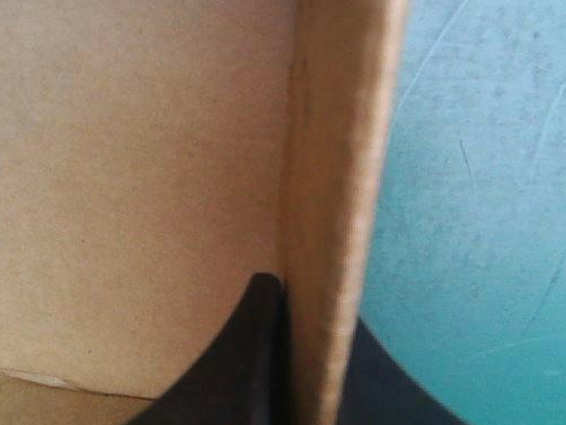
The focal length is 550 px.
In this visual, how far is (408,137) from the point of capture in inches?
7.14

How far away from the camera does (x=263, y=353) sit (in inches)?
3.46

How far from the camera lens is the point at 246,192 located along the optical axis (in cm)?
17.8

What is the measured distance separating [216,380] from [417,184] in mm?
123

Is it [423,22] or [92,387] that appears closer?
[423,22]

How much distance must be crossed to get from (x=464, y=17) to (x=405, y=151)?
0.151 ft

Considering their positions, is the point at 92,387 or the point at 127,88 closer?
the point at 127,88

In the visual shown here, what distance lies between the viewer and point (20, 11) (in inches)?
6.64

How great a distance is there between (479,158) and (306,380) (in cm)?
11.8

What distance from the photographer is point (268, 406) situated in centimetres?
8.0

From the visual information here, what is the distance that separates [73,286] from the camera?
0.192 metres

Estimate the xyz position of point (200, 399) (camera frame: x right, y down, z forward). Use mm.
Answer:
(-11, 24, 75)

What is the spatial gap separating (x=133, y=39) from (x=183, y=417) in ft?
0.426

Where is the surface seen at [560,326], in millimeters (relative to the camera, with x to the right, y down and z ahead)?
(98, 40, 201)

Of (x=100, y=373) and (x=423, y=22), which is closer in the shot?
(x=423, y=22)

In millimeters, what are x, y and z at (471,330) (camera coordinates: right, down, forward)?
(67, 42, 202)

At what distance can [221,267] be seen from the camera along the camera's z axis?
0.611ft

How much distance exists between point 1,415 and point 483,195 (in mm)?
181

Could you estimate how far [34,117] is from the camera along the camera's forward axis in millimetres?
177

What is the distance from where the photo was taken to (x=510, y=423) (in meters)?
0.212

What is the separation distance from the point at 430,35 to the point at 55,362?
16.8 cm
